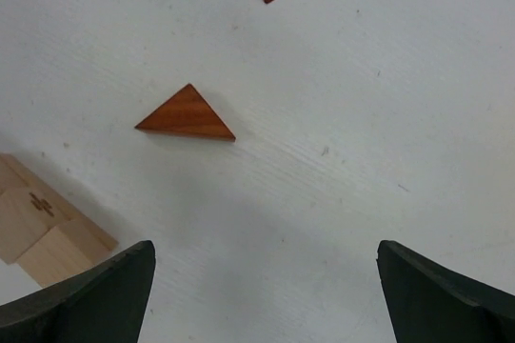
[request] Wedging a spacer between the pale tan block at [69, 250] and the red-brown triangular block at [185, 116], should it be placed just left or right of the pale tan block at [69, 250] in the image?
[reply] right
[request] A scan reads the image's pixels row by row starting from the bottom. Which does it reach first, the red-brown triangular block at [185, 116] or the pale tan block at [69, 250]?
[reply] the pale tan block
[request] Suppose someone mistakenly exchanged the positions of the red-brown triangular block at [185, 116] and the pale tan block at [69, 250]. Would the pale tan block at [69, 250] end up on the right or left of the red-brown triangular block at [185, 116] from this camera's view?
[reply] right
